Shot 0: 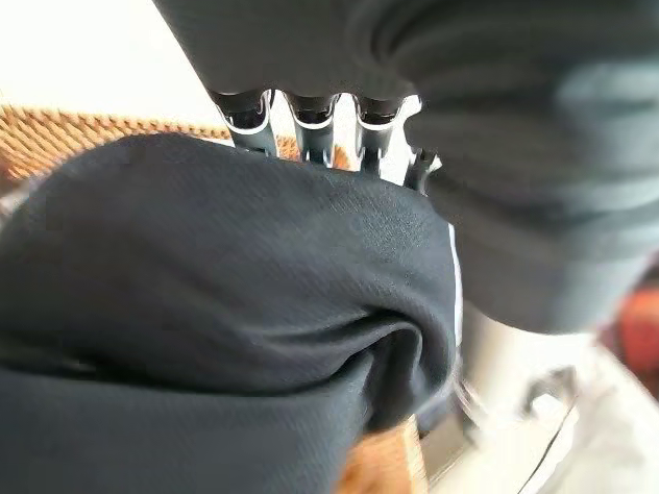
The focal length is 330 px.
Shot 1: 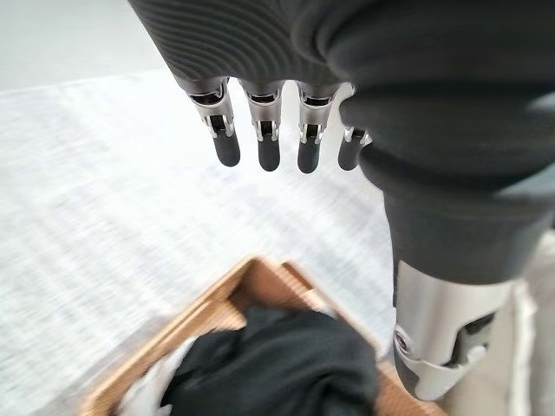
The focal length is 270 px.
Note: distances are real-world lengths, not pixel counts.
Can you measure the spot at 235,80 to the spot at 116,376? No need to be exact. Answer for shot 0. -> about 8 cm
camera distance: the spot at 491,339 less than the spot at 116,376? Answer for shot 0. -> nope
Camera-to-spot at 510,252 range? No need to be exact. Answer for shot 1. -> about 6 cm
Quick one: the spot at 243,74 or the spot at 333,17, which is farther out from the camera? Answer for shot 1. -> the spot at 243,74
